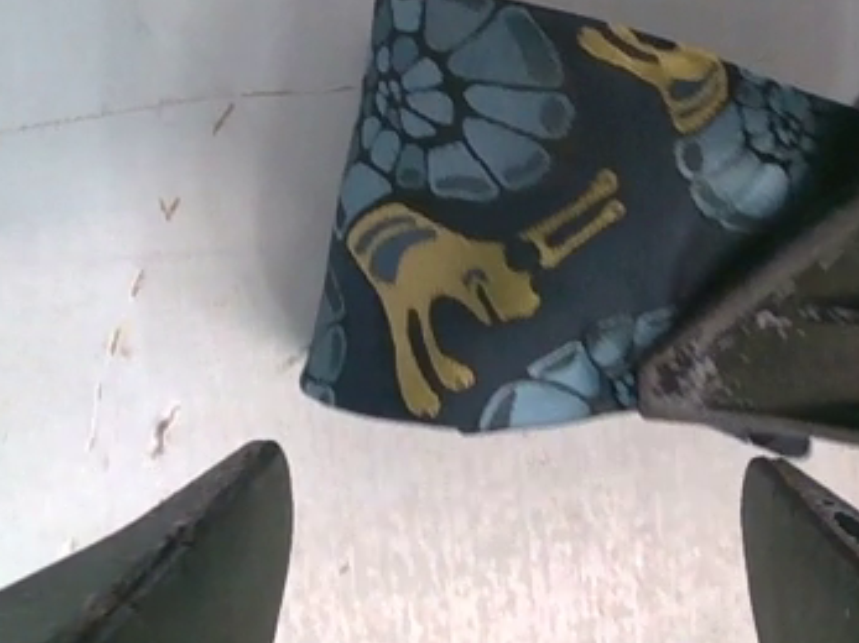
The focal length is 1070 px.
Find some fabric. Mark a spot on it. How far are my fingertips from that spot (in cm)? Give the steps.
Where the fingertips would meet: pixel (507, 477), depth ≈ 14.9 cm
Fabric: pixel (580, 161), depth ≈ 17.5 cm
Ahead = object depth - fingertip depth = 17.5 - 14.9 = 2.6 cm
Right of the fingertips ≈ 1.2 cm
Down from the fingertips ≈ -4.9 cm
Distance = √(ahead² + right² + down²) = √(2.6² + 1.2² + (-4.9)²) = 5.7 cm
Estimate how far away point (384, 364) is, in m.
0.185
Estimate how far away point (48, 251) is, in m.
0.191
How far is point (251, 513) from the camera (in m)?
0.126
